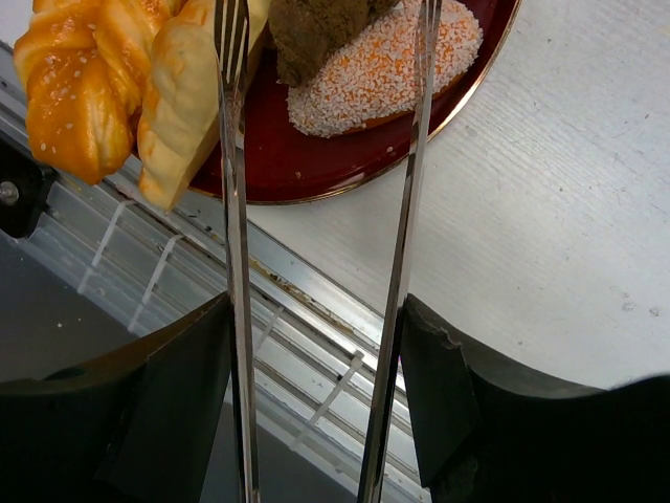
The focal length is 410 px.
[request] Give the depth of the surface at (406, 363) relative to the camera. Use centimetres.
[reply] approx. 13.5 centimetres
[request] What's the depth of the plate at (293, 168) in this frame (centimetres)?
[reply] approx. 27.7 centimetres
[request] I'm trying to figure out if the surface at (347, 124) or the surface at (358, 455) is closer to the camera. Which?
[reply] the surface at (347, 124)
